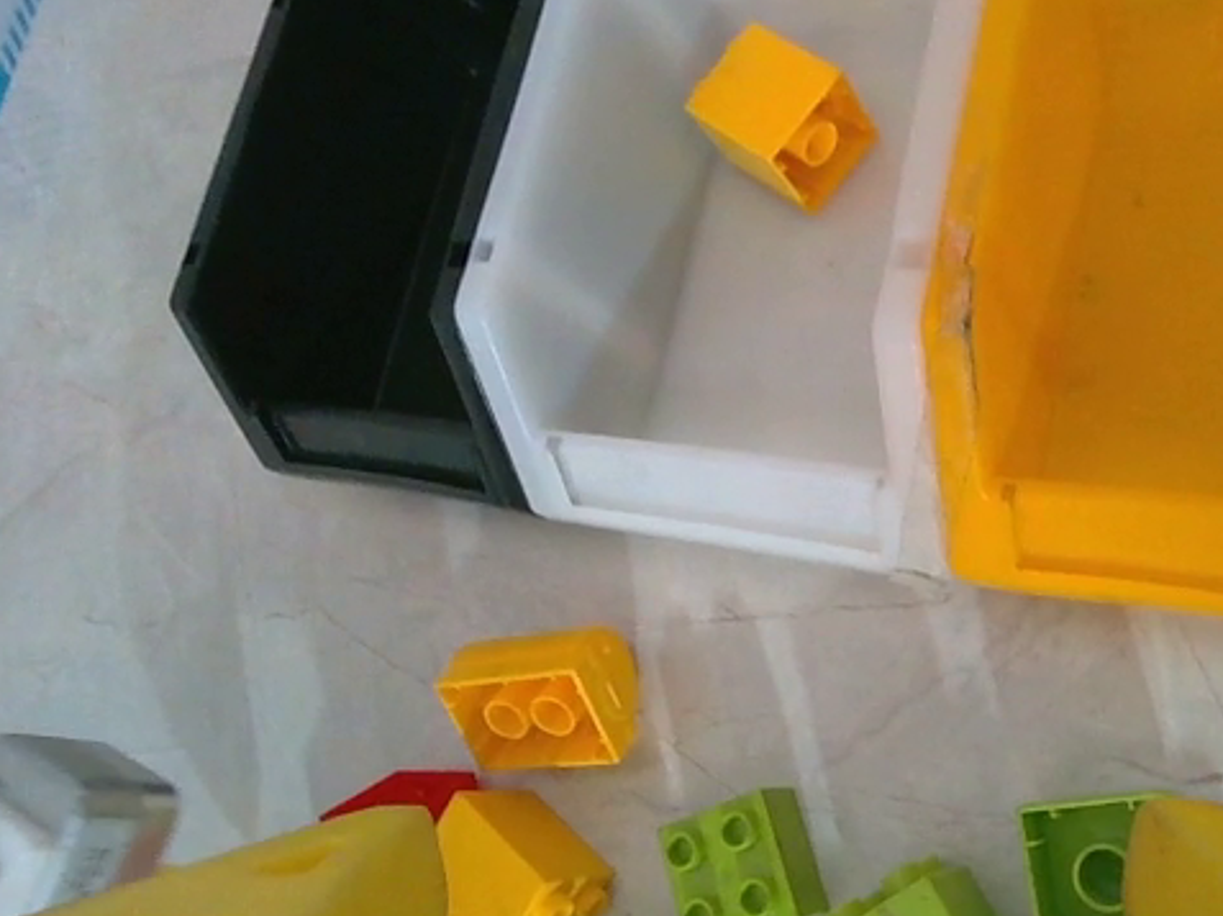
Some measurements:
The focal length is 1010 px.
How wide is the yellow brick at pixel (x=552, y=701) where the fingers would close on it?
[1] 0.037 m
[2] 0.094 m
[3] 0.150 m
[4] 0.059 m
[1]
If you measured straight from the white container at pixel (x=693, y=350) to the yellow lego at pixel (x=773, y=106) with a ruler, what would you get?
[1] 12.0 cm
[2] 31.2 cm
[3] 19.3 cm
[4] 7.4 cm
[4]
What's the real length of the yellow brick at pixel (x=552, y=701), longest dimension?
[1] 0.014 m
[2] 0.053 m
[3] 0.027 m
[2]
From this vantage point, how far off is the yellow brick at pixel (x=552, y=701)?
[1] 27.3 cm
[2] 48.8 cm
[1]
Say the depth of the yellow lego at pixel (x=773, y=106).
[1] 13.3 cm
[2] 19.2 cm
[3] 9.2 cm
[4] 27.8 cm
[4]
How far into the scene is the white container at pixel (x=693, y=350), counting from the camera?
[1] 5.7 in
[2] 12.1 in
[2]
